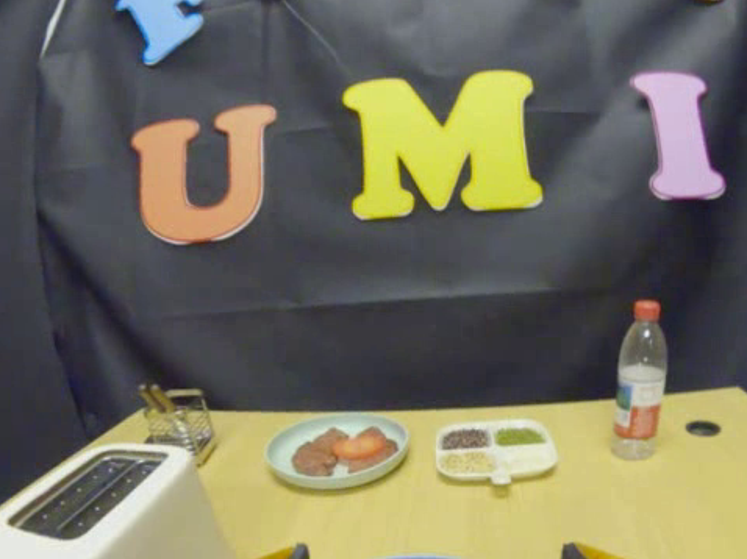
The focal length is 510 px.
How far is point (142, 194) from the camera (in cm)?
87.1
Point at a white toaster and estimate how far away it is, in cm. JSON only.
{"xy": [105, 537], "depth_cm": 22.6}
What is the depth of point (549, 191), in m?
0.898
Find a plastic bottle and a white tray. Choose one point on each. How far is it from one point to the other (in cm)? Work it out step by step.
Plastic bottle: at (641, 361), depth ~ 59.6 cm
White tray: at (530, 459), depth ~ 62.7 cm
Difference across the image ~ 19.9 cm
Depth difference = 62.7 - 59.6 = 3.1 cm
Straight-line distance = sqrt(difference across the image**2 + depth difference**2) = sqrt(19.9**2 + 3.1**2) = 20.1 cm
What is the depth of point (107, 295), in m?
0.884
